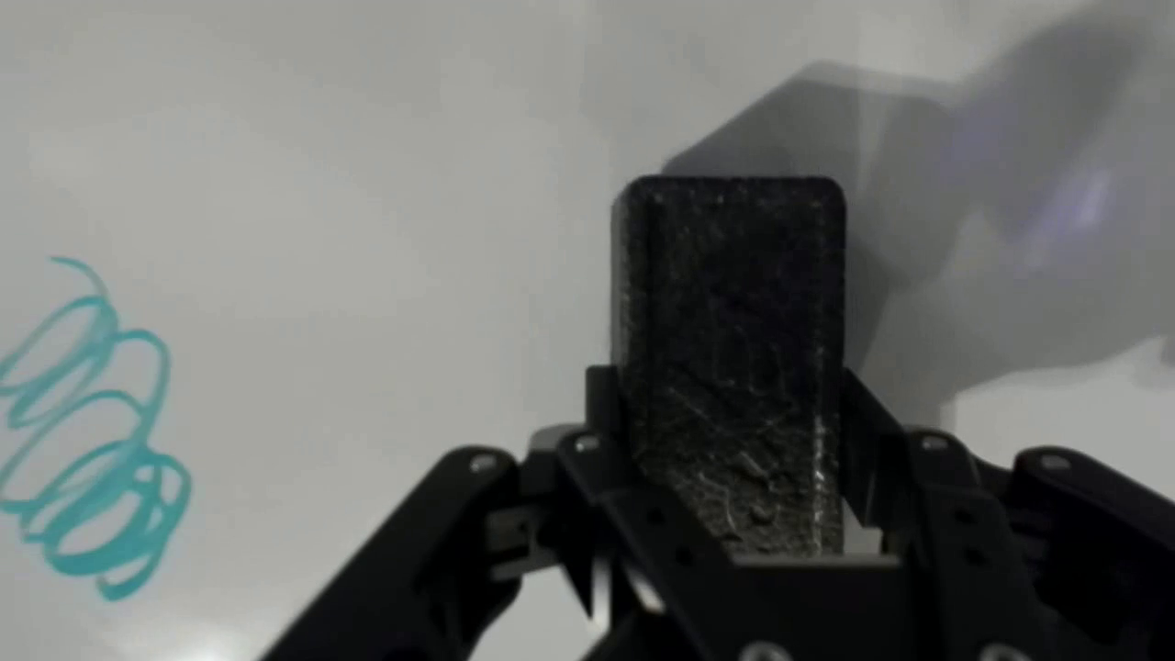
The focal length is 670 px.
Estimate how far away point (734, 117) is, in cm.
16.4
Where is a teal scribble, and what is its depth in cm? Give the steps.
Pixel: (120, 469)
Edges: (95, 274), (95, 576)
Span in pixels = 576 − 274 = 302 px
Actual span ≈ 8.9 cm
Depth = focal length × actual span / span in pixels = 670 × 8.9 / 302 = 19.7 cm
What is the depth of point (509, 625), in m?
0.191
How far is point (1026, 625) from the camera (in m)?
0.073
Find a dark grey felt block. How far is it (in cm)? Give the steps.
Pixel: (728, 322)
Edges: (618, 365), (839, 367)
Span in pixels = √((839 − 618)² + (367 − 365)²) = 221 px
Actual span ≈ 4.6 cm
Depth = focal length × actual span / span in pixels = 670 × 4.6 / 221 = 13.9 cm
